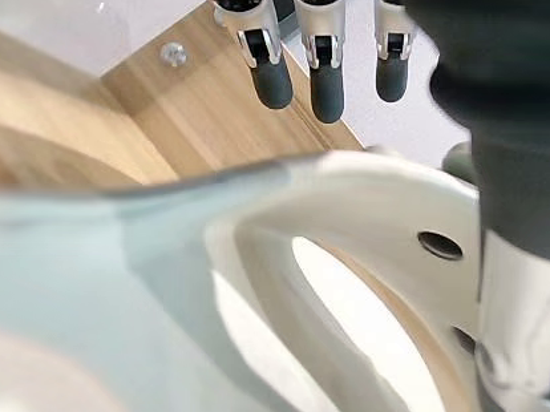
distance camera to pixel (x=142, y=182)	115 millimeters
true distance pixel (x=142, y=182) to pixel (x=453, y=68)	89 millimeters
viewer distance to pixel (x=380, y=209)	97 millimeters
camera range to pixel (x=181, y=314)	91 millimeters
pixel (x=254, y=197) rearward offset from pixel (x=480, y=303)	48 millimeters
distance from camera to pixel (x=303, y=335)	116 millimeters
distance pixel (x=254, y=197) to pixel (x=181, y=314)	34 millimeters
lens-to-pixel (x=453, y=68) distance	49 millimeters
